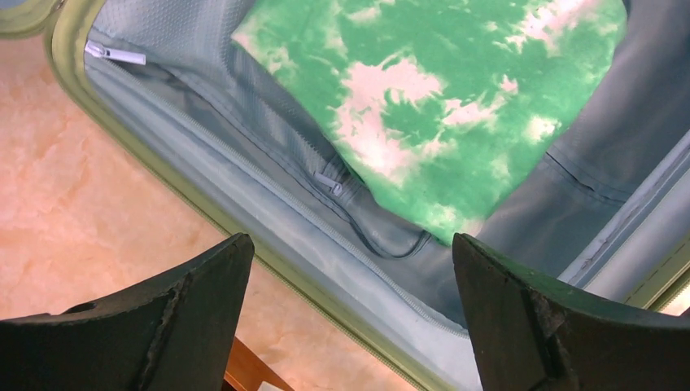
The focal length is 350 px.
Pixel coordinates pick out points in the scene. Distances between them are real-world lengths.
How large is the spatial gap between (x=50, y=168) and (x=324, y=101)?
0.298 metres

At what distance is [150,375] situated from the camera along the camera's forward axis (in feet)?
0.244

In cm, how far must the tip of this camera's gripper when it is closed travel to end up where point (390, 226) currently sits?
19.0

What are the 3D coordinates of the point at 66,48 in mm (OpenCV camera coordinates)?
(-188, -97, 229)

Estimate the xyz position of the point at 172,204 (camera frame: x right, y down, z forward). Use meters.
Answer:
(-0.179, 0.009, 0.351)

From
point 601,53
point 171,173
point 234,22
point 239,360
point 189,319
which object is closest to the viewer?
point 189,319

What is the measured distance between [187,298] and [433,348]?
19.7 cm

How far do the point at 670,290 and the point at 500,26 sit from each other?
0.217 m

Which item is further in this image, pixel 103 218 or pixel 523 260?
pixel 103 218

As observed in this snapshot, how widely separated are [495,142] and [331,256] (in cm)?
16.0

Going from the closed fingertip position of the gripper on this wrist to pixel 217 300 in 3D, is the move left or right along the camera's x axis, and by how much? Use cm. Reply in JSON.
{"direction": "left", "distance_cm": 4.2}

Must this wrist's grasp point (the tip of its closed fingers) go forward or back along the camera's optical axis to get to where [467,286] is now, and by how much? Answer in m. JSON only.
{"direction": "back", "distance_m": 0.021}

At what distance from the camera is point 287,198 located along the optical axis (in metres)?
0.245

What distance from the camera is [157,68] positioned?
0.957 feet

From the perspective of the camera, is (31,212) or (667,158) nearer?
(667,158)

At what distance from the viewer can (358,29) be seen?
0.900 ft

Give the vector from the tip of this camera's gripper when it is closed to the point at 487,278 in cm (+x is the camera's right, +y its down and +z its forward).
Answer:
(4.3, 0.7, -4.0)

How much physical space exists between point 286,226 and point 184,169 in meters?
0.080

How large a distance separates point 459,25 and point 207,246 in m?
0.305

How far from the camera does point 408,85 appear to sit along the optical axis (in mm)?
278

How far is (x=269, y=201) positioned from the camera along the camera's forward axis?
0.805 ft

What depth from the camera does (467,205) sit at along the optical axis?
29.2 centimetres

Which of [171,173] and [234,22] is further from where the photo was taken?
[234,22]

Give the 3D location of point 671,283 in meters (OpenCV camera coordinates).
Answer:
(0.202, 0.055, 0.219)

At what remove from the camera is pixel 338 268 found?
0.243 metres

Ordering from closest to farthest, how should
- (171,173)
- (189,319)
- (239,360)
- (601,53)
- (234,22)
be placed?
(189,319) < (171,173) < (601,53) < (234,22) < (239,360)

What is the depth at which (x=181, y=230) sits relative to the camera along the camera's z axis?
353 mm
